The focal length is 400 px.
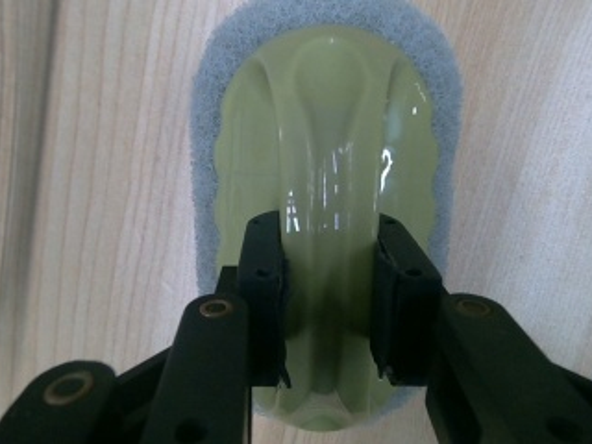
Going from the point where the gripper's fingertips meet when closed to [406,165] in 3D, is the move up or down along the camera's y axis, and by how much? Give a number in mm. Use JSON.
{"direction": "up", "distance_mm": 22}

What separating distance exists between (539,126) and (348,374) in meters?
0.123

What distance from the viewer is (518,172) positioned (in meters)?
0.156

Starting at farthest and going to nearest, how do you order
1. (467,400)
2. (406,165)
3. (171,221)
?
1. (171,221)
2. (406,165)
3. (467,400)

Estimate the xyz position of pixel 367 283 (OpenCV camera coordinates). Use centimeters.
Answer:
(1.6, 1.4, 8.9)

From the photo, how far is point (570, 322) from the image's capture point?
165 mm

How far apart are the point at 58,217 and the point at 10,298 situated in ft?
0.153

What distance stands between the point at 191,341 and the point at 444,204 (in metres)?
0.121

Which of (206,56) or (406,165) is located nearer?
(406,165)

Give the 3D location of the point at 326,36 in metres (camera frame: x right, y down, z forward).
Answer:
(0.007, -0.041, 0.089)

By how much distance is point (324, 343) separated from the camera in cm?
9.0

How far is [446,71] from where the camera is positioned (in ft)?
0.444

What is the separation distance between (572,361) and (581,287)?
3.2cm

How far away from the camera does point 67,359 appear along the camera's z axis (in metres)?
0.181

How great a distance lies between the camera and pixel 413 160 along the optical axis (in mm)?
109

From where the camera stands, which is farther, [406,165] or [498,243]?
[498,243]

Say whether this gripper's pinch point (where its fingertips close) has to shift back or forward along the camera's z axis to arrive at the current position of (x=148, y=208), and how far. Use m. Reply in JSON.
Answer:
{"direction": "forward", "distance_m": 0.053}

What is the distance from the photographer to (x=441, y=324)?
73mm

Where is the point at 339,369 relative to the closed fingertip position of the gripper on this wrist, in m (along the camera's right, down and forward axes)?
(0.005, 0.026, -0.023)

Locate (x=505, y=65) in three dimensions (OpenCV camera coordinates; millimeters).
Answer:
(77, -58, 150)

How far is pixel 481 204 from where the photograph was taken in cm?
15.9

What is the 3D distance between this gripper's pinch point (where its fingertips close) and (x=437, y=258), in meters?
0.068

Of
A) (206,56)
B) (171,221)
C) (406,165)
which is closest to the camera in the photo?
(406,165)

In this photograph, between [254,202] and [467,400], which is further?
[254,202]

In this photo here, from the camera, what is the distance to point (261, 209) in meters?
0.109

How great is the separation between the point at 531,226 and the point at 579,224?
0.018 meters

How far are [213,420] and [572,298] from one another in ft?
0.544
